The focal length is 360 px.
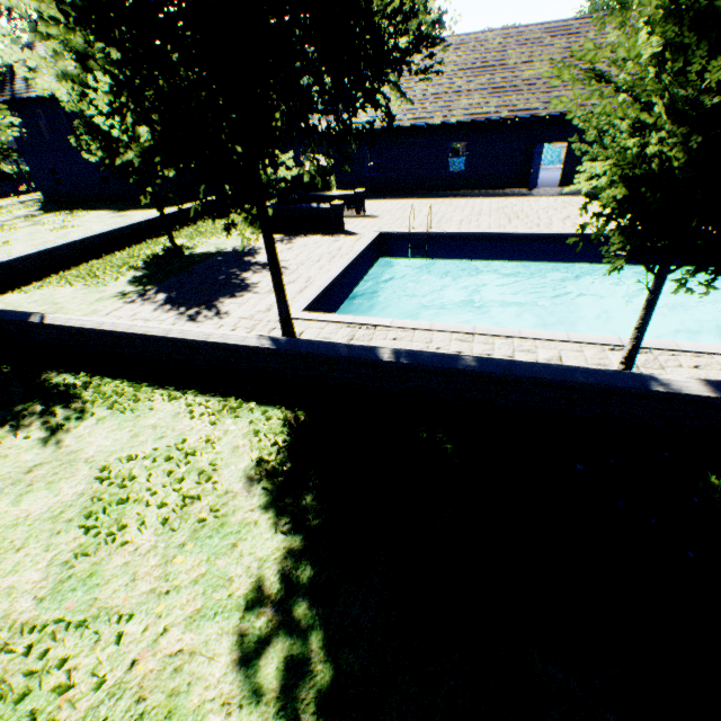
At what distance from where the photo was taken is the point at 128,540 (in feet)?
12.5

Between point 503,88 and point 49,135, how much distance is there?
36.5 meters

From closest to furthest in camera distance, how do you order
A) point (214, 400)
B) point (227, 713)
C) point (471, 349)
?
1. point (227, 713)
2. point (214, 400)
3. point (471, 349)

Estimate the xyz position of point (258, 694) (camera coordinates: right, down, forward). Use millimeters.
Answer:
(-770, 2523, 2723)

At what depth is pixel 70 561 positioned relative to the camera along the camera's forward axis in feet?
12.1

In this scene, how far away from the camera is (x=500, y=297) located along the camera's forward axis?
13.6 metres

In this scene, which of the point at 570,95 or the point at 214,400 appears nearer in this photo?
the point at 214,400

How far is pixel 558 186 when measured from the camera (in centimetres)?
1997

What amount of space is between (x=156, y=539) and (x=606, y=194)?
636 cm

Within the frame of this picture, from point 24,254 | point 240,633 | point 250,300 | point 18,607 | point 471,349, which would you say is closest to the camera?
point 240,633

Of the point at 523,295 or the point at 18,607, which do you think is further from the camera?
the point at 523,295

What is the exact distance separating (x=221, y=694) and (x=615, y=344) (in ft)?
23.6

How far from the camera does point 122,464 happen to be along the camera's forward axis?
4.78 metres

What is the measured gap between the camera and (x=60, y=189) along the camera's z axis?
30203 millimetres

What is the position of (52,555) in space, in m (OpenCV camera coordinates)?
(-3.22, 2.04, 3.76)

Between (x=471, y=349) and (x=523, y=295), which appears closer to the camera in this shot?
(x=471, y=349)

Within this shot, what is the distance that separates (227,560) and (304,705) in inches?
56.4

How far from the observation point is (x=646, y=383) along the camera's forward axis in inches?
167

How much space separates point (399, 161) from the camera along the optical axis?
21.6 metres

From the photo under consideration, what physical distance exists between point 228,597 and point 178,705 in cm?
75

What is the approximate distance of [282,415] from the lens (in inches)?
213

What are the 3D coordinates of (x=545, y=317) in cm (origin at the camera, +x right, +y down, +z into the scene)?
(610, -143, 1188)

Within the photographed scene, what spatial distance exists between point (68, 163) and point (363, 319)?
113ft
